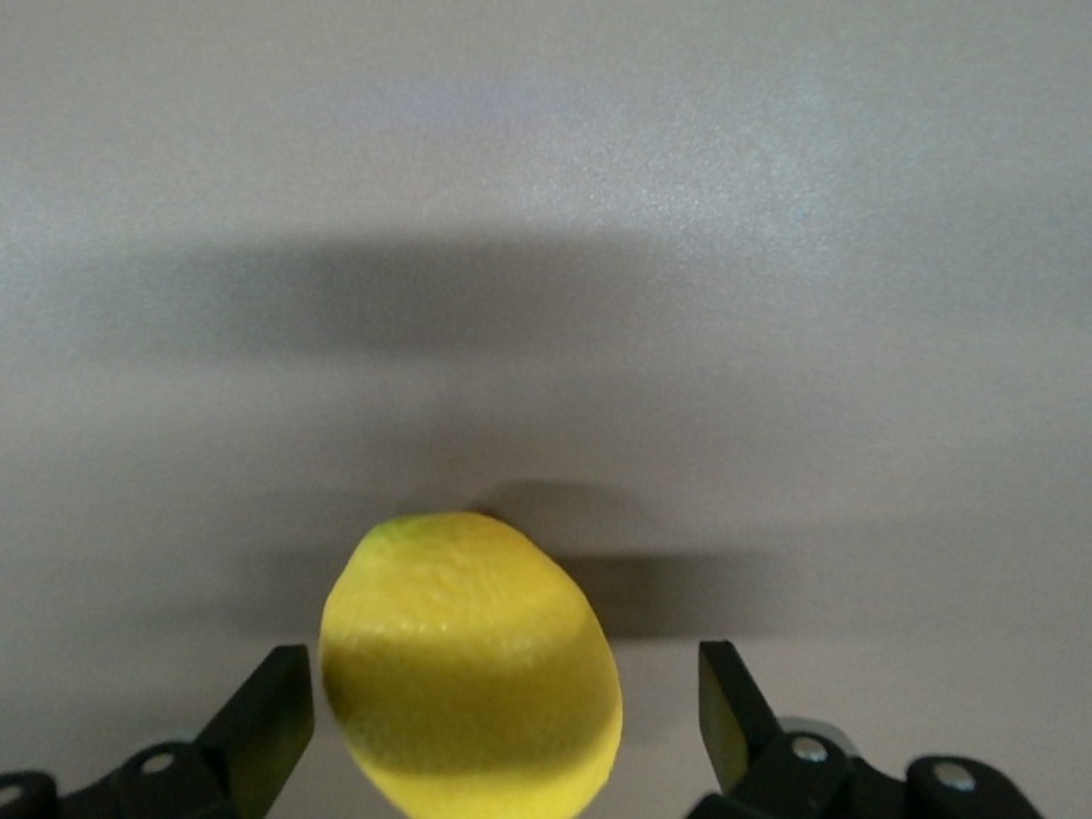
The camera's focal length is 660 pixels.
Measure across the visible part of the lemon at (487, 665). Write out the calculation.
Actual span ≈ 6.6 cm
Edge pixels: (323, 665), (615, 665)
Span in pixels = 615 - 323 = 292 px
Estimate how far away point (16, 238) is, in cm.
17.3
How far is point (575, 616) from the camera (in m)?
0.149
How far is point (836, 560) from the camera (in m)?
0.184
